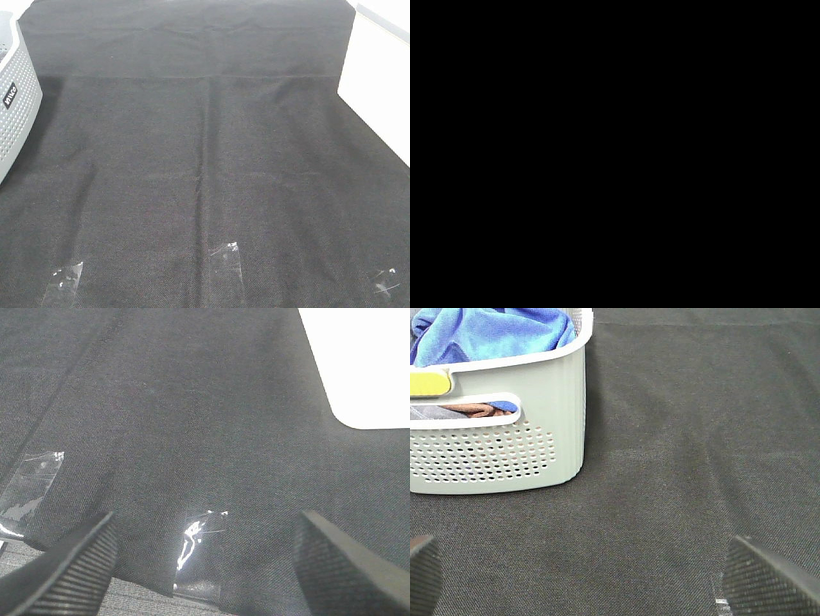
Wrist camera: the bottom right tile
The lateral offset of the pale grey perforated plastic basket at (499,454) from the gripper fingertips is 86mm left.
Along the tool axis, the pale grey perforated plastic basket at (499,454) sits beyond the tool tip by 258mm.
